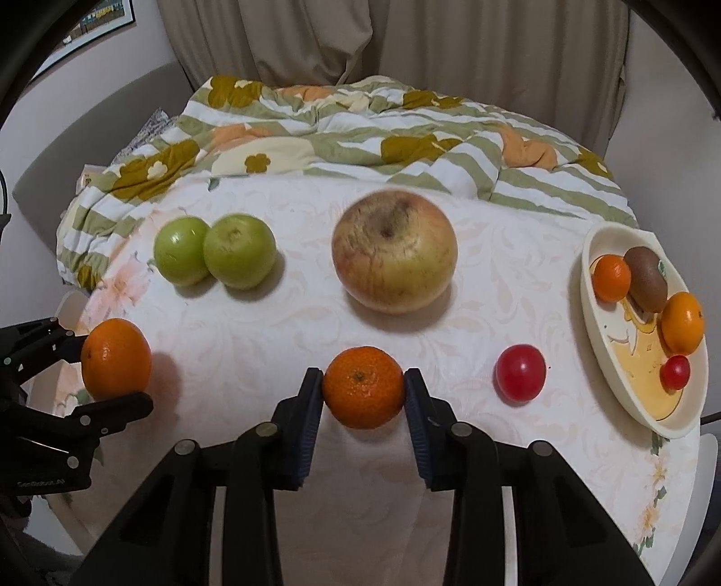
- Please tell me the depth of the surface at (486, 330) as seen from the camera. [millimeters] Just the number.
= 166
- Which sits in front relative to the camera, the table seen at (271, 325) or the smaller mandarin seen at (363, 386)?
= smaller mandarin
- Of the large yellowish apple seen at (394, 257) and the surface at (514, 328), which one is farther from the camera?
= surface at (514, 328)
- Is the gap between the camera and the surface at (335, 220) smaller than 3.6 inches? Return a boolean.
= false
